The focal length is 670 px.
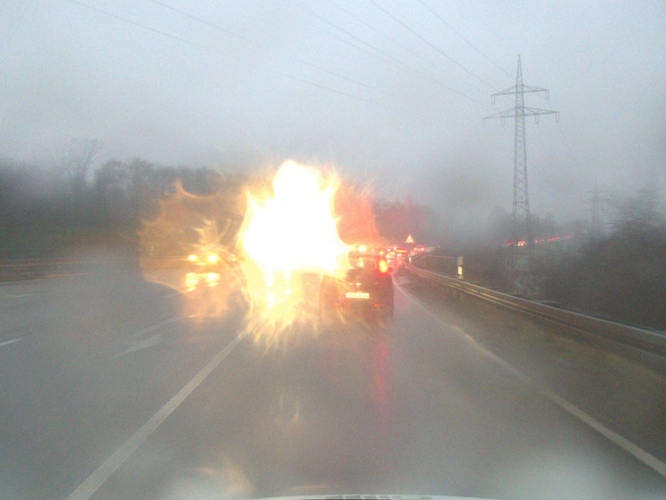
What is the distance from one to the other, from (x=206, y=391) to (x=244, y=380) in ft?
1.88

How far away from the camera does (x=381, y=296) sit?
1369 cm

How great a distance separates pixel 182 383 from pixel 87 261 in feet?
90.0

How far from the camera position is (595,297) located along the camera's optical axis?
16592mm

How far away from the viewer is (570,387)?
23.9 feet

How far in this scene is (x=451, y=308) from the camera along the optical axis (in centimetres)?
1718

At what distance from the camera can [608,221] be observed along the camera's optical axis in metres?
19.0

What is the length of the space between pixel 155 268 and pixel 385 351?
27346 millimetres

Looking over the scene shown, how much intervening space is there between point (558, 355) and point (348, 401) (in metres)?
3.75

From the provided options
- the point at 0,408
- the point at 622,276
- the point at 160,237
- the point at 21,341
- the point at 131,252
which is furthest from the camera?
the point at 160,237

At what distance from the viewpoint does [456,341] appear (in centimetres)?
1742

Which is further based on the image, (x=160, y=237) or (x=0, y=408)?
(x=160, y=237)

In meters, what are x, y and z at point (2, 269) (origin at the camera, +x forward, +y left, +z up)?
(26.47, 12.90, -0.71)

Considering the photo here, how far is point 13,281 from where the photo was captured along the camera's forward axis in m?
26.2

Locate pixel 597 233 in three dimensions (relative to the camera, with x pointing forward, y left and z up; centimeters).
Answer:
(1964, -777, 45)

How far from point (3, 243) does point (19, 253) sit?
2.59ft

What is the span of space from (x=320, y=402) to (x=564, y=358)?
389 cm

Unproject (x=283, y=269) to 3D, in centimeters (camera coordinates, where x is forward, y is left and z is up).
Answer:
(5077, 376, -138)

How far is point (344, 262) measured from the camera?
44.6 feet

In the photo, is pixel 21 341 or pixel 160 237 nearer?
pixel 21 341

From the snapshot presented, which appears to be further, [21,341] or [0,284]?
[0,284]

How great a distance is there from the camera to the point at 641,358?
8212 mm

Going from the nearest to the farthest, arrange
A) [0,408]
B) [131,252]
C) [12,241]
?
[0,408]
[12,241]
[131,252]
